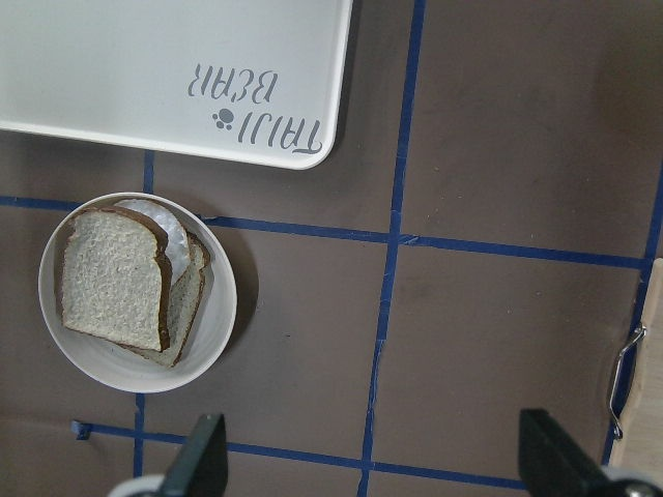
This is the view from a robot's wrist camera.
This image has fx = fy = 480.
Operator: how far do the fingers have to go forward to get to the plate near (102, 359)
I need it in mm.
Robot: 325 mm.
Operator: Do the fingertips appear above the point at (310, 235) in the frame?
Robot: Nope.
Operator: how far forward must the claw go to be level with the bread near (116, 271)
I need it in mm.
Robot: 288 mm.
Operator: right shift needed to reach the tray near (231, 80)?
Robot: Nope.
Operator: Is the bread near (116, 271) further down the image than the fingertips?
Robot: Nope.
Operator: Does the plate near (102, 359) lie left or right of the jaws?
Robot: Left.
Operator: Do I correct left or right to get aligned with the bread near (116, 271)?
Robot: Left.
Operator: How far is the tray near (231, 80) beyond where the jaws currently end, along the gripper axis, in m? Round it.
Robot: 0.31 m.
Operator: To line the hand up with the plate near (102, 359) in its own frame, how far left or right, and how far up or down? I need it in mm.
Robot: 251 mm to the left, 93 mm down.
